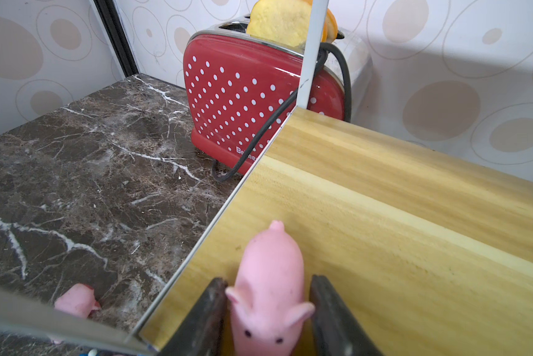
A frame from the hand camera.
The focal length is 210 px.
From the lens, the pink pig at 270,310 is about 74 millimetres away.
